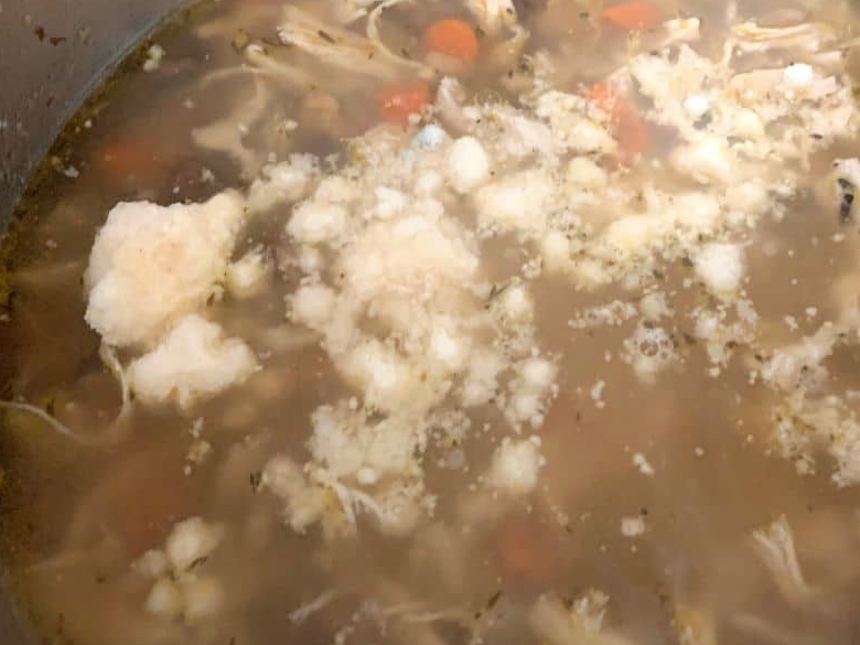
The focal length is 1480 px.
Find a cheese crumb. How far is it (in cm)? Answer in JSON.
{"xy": [190, 365], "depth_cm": 31.3}
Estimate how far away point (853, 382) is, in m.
0.324
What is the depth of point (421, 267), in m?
0.326
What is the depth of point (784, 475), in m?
0.314
